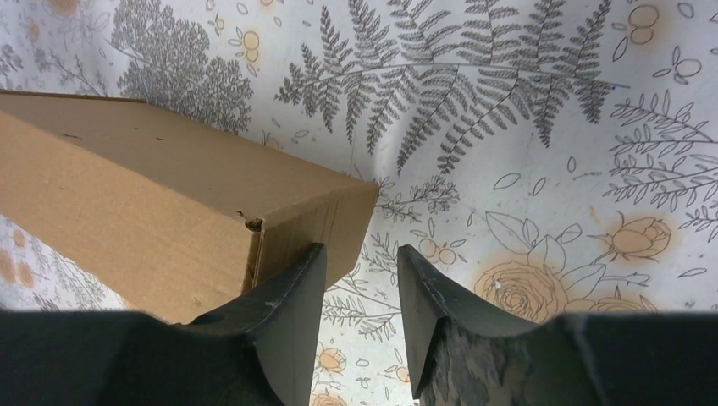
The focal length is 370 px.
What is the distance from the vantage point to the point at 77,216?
153 mm

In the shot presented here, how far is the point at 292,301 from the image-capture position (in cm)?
8.9

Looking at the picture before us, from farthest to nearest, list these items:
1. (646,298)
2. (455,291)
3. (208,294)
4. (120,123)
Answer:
(120,123) → (646,298) → (208,294) → (455,291)

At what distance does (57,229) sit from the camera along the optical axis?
164 mm

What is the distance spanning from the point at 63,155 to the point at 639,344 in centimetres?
18.8

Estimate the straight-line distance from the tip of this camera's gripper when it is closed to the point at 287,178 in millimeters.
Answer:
47

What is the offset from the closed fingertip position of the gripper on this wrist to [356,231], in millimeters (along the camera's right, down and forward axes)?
(-2, -6, 34)

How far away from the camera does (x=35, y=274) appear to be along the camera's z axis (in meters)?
0.36

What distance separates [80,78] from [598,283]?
1.180 ft

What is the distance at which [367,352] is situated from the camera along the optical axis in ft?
0.70

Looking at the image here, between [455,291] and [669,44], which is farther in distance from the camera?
[669,44]

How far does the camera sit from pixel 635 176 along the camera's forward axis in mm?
143

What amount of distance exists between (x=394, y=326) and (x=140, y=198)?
139 mm

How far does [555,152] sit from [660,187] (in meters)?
0.04

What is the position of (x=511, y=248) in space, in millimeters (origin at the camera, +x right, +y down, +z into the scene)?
(68, 19, 168)

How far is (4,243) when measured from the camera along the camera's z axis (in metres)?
0.38

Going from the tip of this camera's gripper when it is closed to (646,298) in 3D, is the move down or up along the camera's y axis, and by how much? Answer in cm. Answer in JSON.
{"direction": "down", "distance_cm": 1.9}

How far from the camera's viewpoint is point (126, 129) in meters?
0.18

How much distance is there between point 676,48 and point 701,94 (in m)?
0.02

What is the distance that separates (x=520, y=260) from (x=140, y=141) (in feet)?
0.59

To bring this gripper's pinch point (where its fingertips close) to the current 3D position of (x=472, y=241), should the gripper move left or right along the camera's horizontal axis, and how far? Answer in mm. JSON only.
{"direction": "right", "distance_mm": 53}

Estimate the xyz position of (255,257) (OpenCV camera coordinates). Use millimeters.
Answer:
(-33, 16, 114)

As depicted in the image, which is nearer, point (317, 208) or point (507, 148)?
point (317, 208)

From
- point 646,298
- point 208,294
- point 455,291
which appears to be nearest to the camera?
point 455,291

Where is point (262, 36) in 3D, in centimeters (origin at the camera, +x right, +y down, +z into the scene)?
(-5.5, -9.4, 20.0)

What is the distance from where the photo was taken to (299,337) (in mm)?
93

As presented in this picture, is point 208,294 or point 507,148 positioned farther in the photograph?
point 507,148
